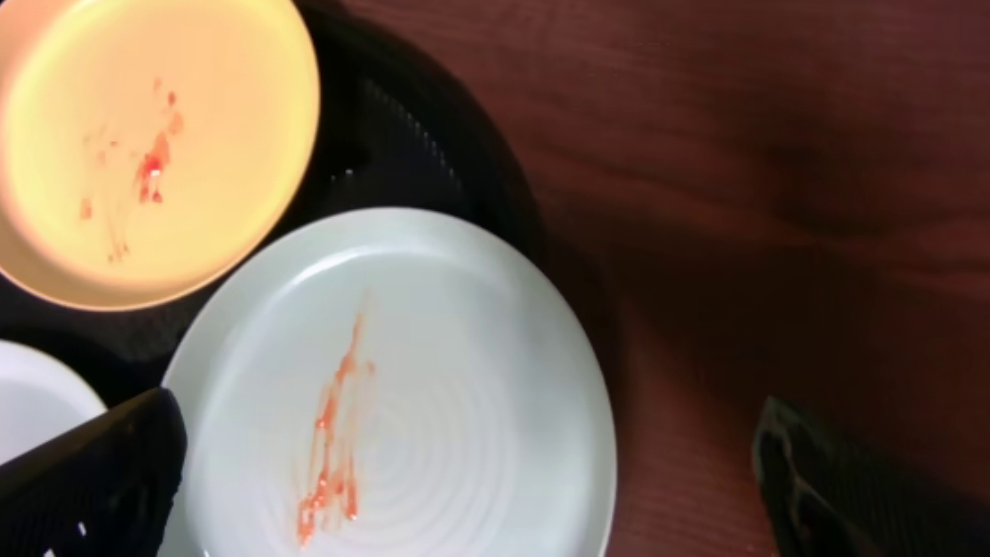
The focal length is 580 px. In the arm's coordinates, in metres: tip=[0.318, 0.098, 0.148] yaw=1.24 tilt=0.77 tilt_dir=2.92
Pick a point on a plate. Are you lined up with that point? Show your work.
Plate: at (430, 325)
Going straight down, the gripper lands at: (500, 439)
Gap right in the image ≈ -0.028 m
Gap up in the image ≈ 0.044 m
Image right, in the arm's axes = (cos(yaw), sin(yaw)) = (cos(1.24), sin(1.24)) = (0.325, 0.946)
Image up, in the arm's axes = (-sin(yaw), cos(yaw)) = (-0.946, 0.325)
Move = gap right × image right + gap up × image up = -0.028 × (0.325, 0.946) + 0.044 × (-0.946, 0.325) = (-0.051, -0.012) m
Goal = tip + move = (0.318, 0.098) + (-0.051, -0.012) = (0.267, 0.086) m
Distance to move = √((-0.051)² + (-0.012)²) = 0.052 m
Lined up (within 0.02 m)? 0.052 ≥ 0.02, so no
